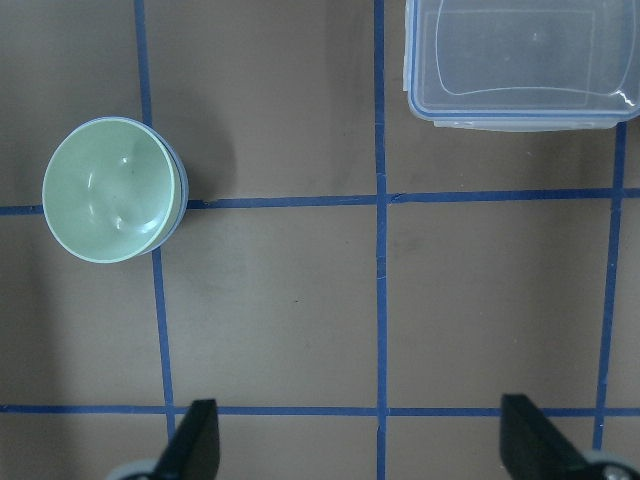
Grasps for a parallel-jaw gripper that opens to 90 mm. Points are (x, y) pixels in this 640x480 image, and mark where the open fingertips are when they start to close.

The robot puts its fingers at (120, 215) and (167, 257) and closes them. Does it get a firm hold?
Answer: Yes

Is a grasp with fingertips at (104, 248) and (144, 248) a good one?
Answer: No

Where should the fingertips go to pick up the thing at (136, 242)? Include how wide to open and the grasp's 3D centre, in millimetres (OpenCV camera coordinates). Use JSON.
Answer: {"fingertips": [[114, 109], [126, 186]], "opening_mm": 76, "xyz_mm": [-207, -89, 466]}

